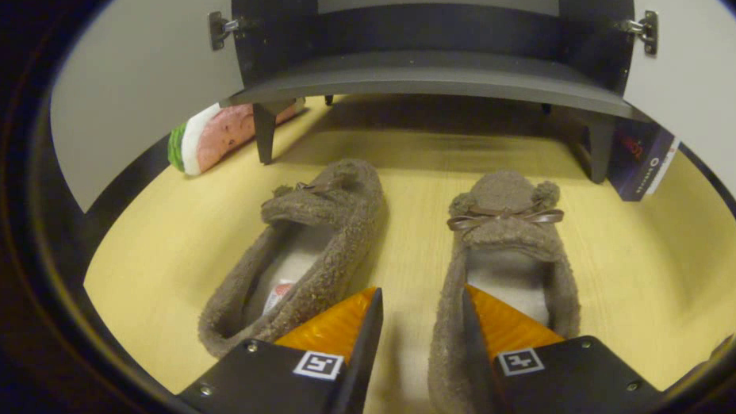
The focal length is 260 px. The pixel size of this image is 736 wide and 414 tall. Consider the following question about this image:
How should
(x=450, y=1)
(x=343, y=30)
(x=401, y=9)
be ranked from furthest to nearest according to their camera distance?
(x=343, y=30) > (x=401, y=9) > (x=450, y=1)

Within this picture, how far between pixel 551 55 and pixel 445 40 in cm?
20.8

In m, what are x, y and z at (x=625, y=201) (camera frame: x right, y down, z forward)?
(0.310, 0.001, 0.192)

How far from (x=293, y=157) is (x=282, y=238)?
0.210 meters

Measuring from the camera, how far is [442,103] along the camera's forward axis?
0.432 metres

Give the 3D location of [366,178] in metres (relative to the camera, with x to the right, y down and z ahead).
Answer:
(-0.001, -0.026, 0.205)

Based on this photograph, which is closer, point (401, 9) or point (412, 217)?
point (412, 217)

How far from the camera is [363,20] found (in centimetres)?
35.8

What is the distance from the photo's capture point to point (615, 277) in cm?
14.0

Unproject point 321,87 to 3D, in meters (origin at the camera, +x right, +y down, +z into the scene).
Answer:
(-0.050, -0.128, 0.220)

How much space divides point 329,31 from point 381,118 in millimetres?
247

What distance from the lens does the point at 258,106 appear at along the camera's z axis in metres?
0.283

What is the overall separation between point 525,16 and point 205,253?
631mm

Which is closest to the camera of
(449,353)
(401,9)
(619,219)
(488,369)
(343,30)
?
(488,369)

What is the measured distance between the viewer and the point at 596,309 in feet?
0.421

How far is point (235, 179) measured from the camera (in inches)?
13.73

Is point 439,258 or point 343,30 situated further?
point 343,30

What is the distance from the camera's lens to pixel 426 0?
0.974 feet

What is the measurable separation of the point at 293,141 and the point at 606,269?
463 mm

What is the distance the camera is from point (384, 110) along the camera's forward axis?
1.439 ft

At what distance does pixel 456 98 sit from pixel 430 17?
0.196 metres

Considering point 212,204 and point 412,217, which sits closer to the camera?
point 412,217

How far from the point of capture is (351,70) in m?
0.249
